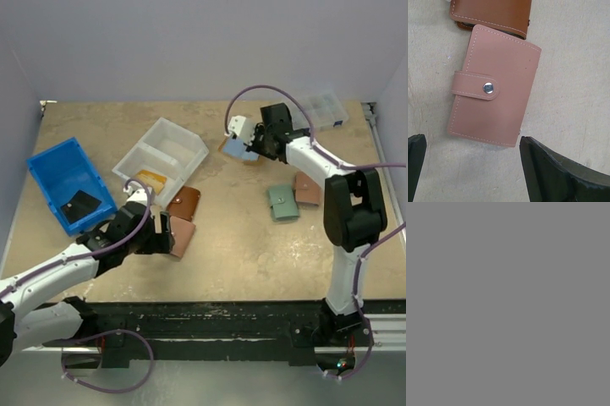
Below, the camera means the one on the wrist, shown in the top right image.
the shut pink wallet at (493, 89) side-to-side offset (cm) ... 1.8 to the right
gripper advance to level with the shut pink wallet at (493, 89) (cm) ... 5.1
